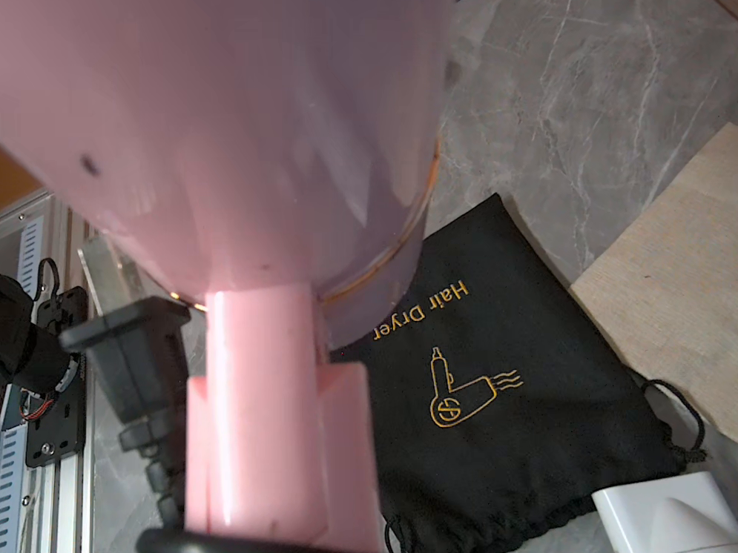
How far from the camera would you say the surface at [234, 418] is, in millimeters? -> 69 mm.
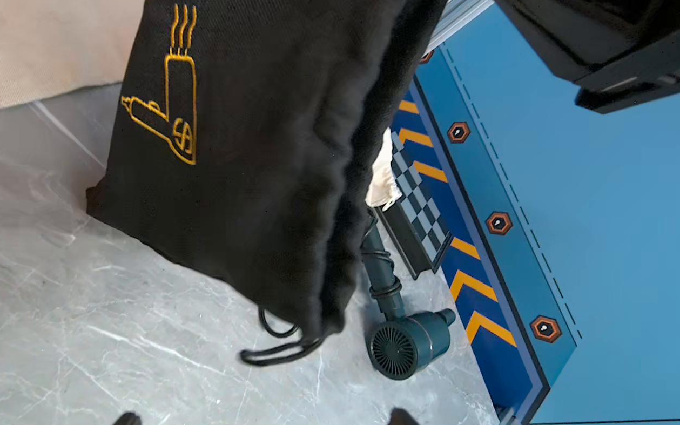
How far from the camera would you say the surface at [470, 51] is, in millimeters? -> 848 mm.
